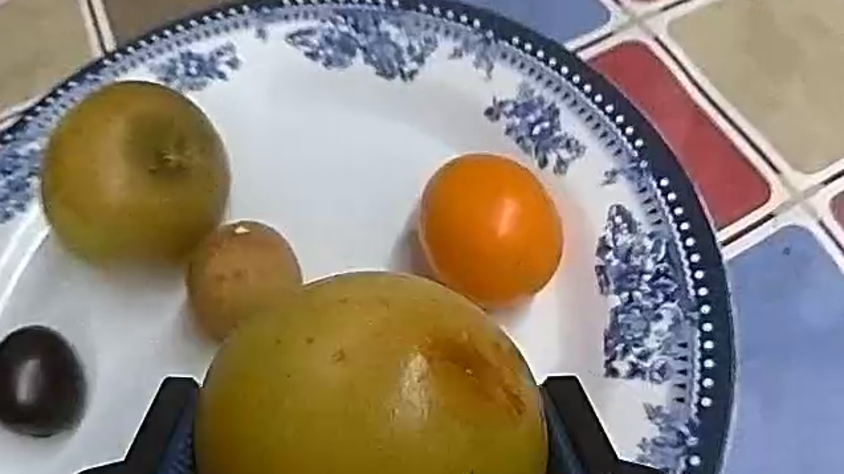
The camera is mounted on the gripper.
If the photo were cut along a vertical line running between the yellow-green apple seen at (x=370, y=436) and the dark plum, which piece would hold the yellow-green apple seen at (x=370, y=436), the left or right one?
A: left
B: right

B

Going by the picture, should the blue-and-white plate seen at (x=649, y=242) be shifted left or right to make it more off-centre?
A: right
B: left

A

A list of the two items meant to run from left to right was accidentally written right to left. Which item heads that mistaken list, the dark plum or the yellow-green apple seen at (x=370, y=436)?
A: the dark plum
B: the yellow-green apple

B

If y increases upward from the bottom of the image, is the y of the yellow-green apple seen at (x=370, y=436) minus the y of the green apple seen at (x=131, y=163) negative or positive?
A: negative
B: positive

A

